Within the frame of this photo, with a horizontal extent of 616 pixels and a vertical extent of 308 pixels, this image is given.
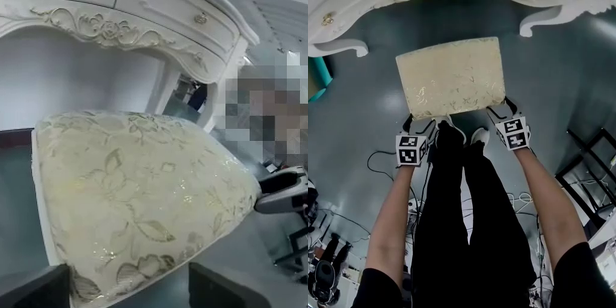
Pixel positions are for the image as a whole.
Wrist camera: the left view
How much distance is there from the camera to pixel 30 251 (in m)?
0.332

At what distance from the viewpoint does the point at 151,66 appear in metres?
0.841

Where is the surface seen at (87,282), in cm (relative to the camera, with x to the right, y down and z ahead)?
(-3.4, 6.7, 5.6)

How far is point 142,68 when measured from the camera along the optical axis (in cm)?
82.3

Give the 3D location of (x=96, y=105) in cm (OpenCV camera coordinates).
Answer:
(-30.8, -28.4, 82.6)

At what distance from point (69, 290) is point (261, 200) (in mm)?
284

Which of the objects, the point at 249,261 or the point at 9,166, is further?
the point at 249,261

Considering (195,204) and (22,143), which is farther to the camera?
(22,143)

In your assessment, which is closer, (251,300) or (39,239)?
(251,300)

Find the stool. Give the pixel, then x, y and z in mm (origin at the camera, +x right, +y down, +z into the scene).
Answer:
(133, 197), at (-15, 31, 106)

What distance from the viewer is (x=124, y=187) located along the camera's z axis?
109 millimetres

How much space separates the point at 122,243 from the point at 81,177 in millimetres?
56

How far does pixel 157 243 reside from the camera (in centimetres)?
8.9

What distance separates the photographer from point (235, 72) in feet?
1.803

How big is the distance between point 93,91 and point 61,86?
172 millimetres

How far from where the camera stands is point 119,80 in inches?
31.76

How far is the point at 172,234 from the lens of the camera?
9.7cm

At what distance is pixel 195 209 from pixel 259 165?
2485 mm
